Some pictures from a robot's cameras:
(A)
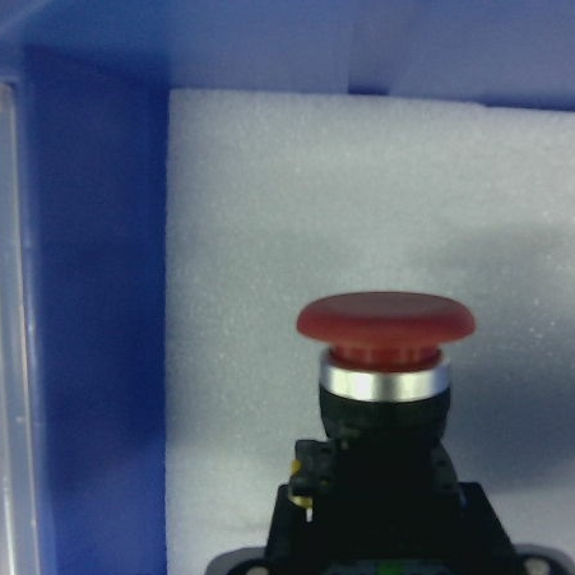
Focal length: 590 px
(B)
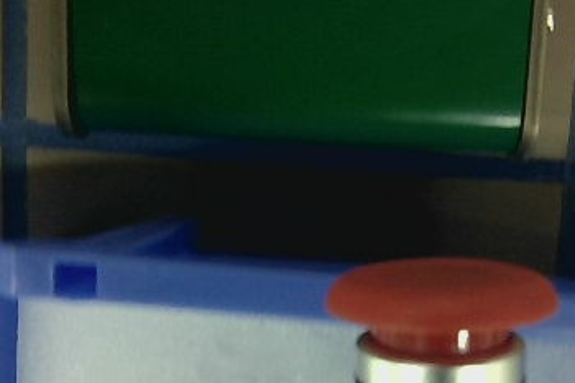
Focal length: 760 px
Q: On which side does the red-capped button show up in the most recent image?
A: right
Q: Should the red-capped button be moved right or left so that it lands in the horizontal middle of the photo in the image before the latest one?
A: left
